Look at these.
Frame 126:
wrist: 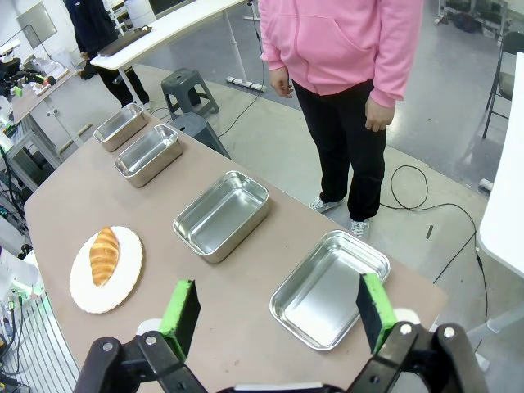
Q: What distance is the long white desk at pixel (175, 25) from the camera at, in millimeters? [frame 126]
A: 1650 mm
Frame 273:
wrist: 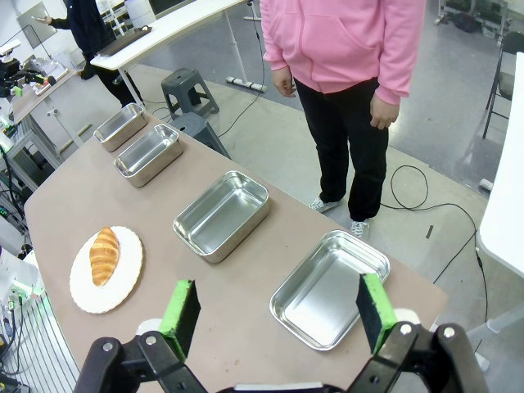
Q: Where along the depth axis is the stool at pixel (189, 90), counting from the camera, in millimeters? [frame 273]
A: 2343 mm
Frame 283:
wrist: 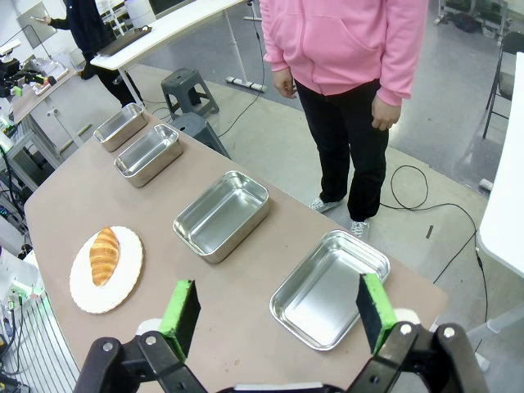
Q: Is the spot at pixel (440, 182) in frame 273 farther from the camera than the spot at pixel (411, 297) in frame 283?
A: yes
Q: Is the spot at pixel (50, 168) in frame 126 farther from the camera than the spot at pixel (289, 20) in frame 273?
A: yes
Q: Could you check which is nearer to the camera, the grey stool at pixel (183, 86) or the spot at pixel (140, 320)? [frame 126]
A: the spot at pixel (140, 320)
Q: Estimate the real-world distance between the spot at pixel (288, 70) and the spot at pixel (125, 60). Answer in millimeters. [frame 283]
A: 1103 mm
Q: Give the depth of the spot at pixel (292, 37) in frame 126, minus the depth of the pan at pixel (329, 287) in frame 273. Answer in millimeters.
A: 211 mm
